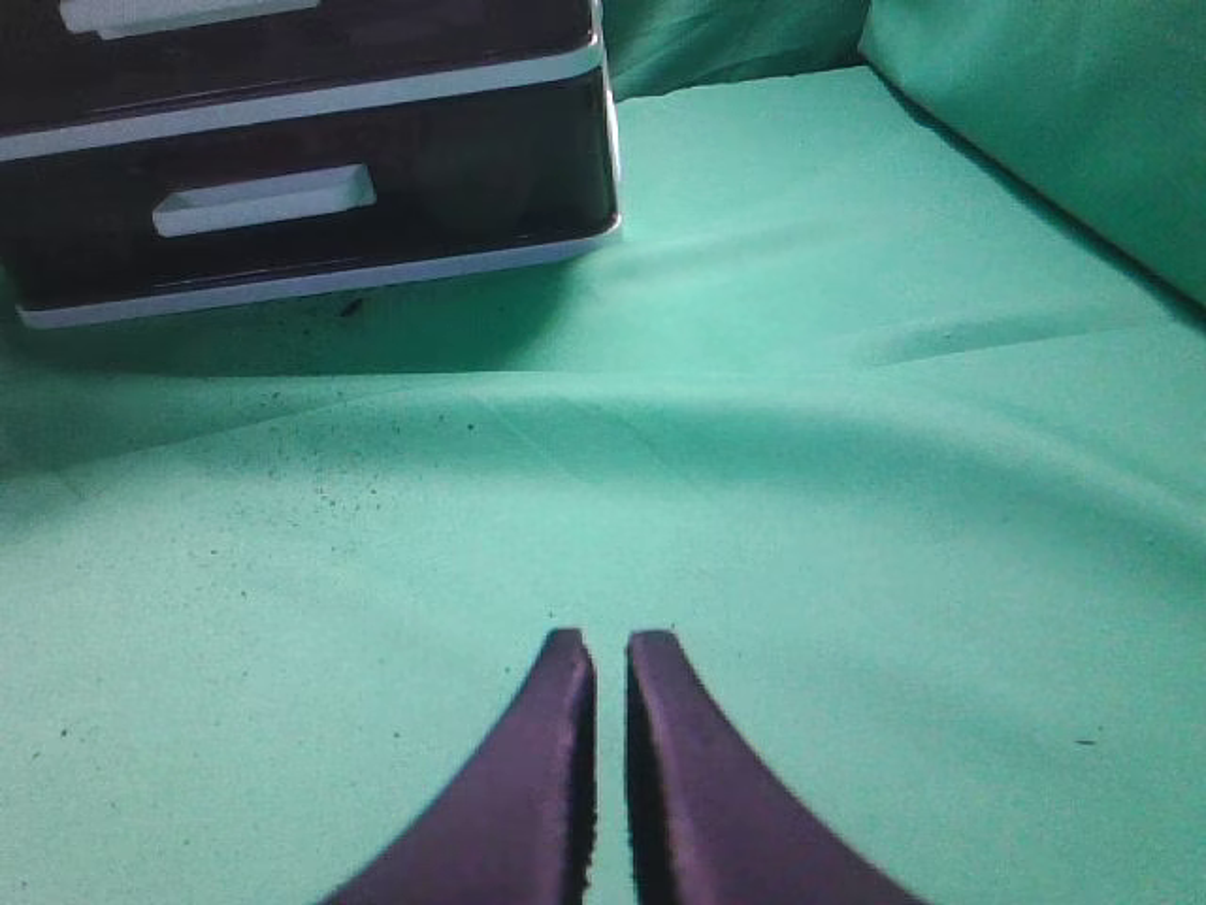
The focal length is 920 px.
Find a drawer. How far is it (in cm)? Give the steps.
Location: (174, 221)
Opposite edges: (296, 119), (322, 288)
Apparent size = √((322 - 296)² + (288 - 119)²) = 171 px
Real size ≈ 7.6 cm
Depth = focal length × real size / apparent size = 920 × 7.6 / 171 = 40.9 cm
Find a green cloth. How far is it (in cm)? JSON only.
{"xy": [860, 428], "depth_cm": 30.0}
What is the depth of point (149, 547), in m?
0.305
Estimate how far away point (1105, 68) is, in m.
0.372
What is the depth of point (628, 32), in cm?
63.6
